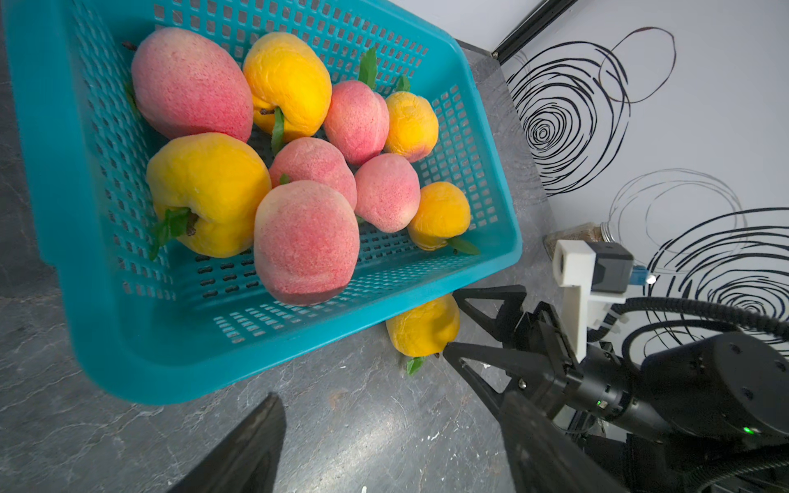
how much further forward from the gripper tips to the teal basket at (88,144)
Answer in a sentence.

The teal basket at (88,144) lies ahead of the gripper tips, along the gripper axis, by 6.3 cm.

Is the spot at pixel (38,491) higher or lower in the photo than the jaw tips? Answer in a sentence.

In the photo, the spot at pixel (38,491) appears lower than the jaw tips.

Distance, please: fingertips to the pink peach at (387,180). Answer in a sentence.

The distance separating the pink peach at (387,180) from the fingertips is 20.1 cm.

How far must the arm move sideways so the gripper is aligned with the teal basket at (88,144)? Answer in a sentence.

Laterally, the teal basket at (88,144) lies away from the gripper tips by 13.1 cm left.

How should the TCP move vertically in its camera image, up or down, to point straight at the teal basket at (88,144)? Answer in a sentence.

Judging by the wrist camera, the tool tip reaches alignment with the teal basket at (88,144) by moving up.

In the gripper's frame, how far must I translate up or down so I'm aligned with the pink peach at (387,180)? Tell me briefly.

It's 2.4 cm up.

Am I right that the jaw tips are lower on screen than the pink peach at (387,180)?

Yes.

